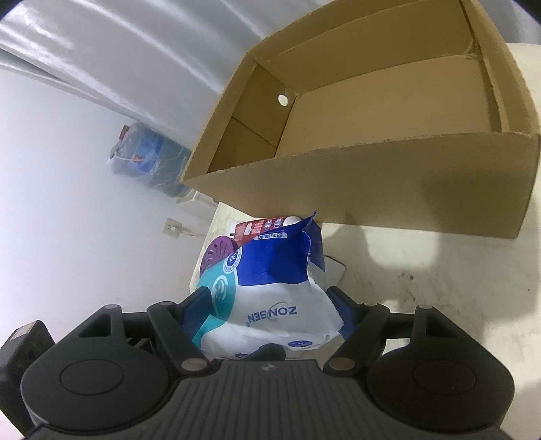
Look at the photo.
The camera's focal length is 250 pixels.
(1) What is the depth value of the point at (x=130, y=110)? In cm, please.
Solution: 57.1 centimeters.
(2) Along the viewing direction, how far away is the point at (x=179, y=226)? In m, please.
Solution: 1.222 meters.
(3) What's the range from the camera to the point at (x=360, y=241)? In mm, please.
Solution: 222 millimeters.
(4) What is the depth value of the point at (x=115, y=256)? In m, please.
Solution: 1.020 meters.
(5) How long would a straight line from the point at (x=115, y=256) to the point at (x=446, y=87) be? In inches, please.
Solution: 50.8 inches.
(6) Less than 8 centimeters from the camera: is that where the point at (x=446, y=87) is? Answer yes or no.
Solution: No.
